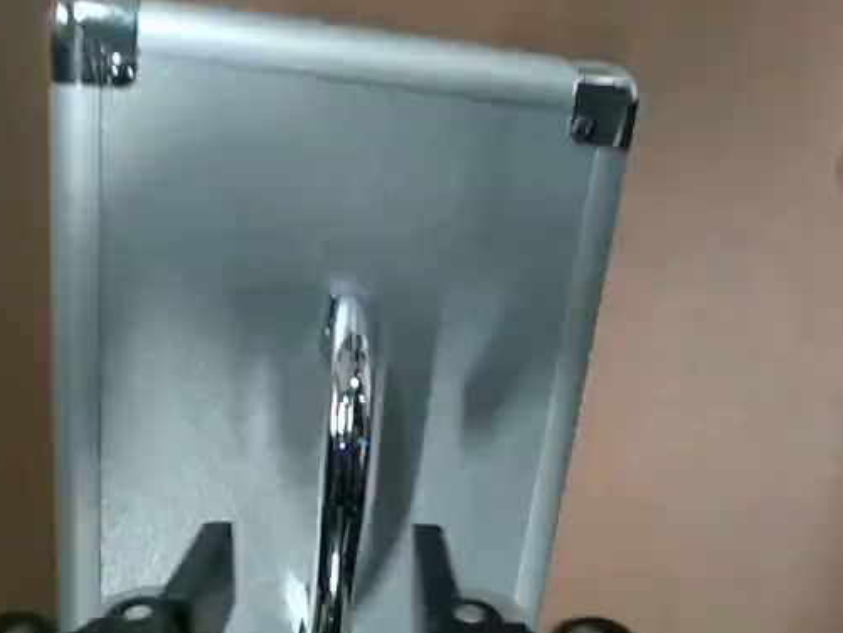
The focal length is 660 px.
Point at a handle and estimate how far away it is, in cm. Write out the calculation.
Pixel: (342, 421)
Endpoints: (320, 500), (370, 504)
Size in the image = √((370 - 320)² + (504 - 500)²) = 50 px
Physical size ≈ 1.2 cm
Depth = focal length × physical size / size in the image = 660 × 1.2 / 50 = 15.8 cm
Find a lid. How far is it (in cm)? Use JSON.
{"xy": [190, 268], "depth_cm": 16.2}
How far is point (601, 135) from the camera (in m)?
0.166
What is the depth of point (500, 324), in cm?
17.5
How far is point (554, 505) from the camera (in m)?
0.193
